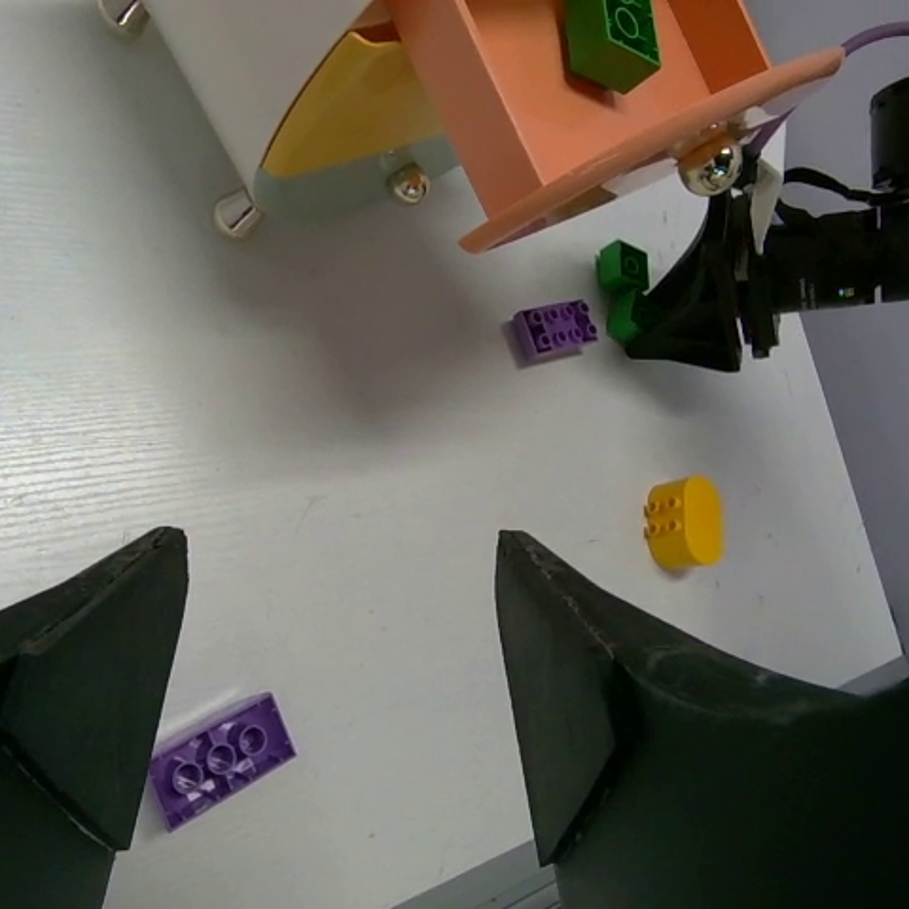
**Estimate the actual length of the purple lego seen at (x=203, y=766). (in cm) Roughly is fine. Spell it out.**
Six centimetres

